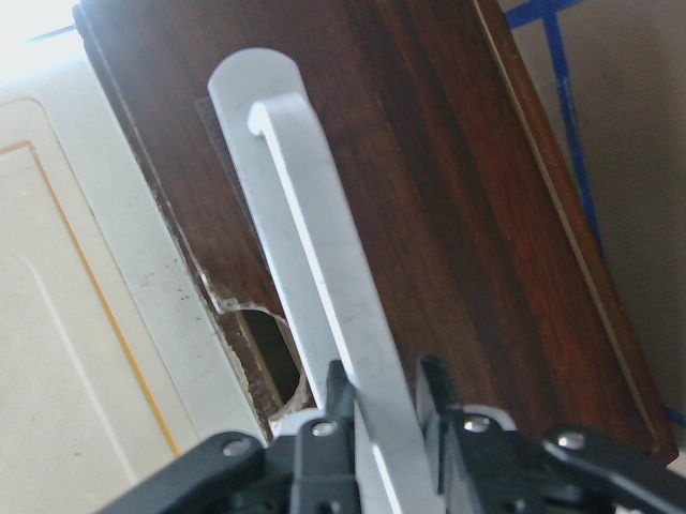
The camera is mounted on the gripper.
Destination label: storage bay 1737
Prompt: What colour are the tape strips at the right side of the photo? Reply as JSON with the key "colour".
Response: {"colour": "blue"}

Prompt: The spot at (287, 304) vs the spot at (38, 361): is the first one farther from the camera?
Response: Nope

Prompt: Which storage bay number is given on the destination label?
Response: Bay 1737

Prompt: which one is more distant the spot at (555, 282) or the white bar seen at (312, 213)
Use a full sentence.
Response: Between the spot at (555, 282) and the white bar seen at (312, 213), the greater distance from the camera belongs to the spot at (555, 282).

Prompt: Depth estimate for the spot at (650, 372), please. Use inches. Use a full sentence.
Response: The range from the camera to the spot at (650, 372) is 11.3 inches.

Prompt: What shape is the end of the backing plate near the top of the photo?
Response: It is rounded, like a half circle.

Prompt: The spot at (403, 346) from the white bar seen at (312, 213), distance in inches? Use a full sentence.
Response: The 3D distance between the spot at (403, 346) and the white bar seen at (312, 213) comes to 5.5 inches.

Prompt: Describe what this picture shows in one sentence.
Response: A black gripper is at a pale handle on a long backing plate, in front of a dark brown wood-grain panel with a cut-out hole, with a cream panelled surface to the left and blue tape to the right.

